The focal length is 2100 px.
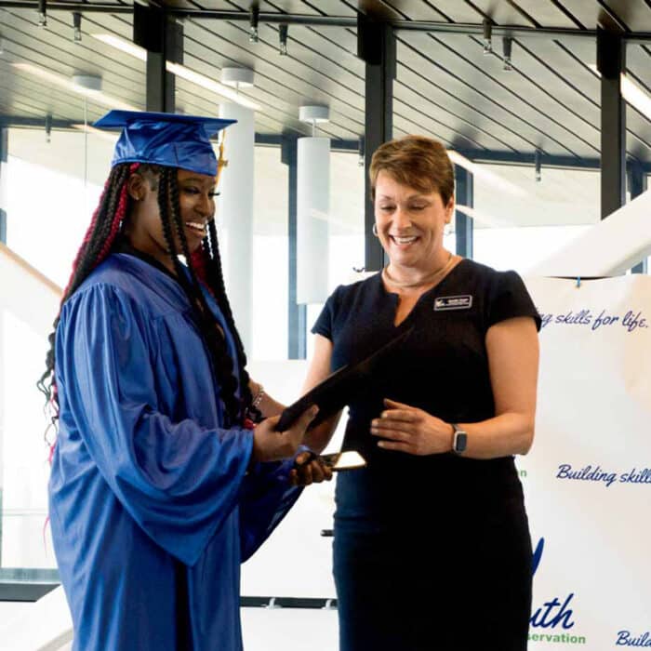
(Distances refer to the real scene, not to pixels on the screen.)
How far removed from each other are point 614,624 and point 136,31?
478 centimetres

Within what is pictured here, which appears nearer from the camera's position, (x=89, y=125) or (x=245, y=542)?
(x=245, y=542)

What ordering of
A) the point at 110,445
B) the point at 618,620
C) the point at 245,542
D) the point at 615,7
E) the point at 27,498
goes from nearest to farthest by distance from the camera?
the point at 110,445, the point at 245,542, the point at 618,620, the point at 615,7, the point at 27,498

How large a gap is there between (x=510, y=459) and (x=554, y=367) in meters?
3.01

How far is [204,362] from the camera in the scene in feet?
11.3

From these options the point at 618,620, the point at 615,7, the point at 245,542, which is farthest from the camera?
the point at 615,7

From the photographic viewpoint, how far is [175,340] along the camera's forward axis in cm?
337

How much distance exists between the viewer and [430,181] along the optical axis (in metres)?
4.09

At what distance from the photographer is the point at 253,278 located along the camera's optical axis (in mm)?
9909

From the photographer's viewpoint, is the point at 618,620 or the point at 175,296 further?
the point at 618,620

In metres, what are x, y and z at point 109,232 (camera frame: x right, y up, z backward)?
(-0.36, 0.16, -3.53)

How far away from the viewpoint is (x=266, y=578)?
352 inches

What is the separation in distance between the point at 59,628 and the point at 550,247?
4.77 m

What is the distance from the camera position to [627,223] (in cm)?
675

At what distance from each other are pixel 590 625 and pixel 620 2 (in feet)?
9.74

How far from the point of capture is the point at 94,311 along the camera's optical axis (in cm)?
325

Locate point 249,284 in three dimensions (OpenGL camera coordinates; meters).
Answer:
(-0.36, 0.19, -9.90)

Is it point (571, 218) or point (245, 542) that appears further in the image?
point (571, 218)

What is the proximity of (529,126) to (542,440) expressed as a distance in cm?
316

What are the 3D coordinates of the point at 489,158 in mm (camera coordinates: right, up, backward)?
(777, 790, -9956)

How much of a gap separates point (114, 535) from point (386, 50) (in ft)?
23.3

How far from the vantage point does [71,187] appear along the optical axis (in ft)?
33.5

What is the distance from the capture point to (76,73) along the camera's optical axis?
10504mm
